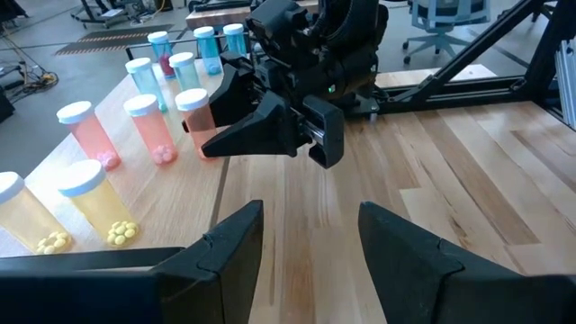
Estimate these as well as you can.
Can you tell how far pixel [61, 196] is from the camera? approx. 9.8 inches
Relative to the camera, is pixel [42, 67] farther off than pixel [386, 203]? yes
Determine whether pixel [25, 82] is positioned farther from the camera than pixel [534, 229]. yes
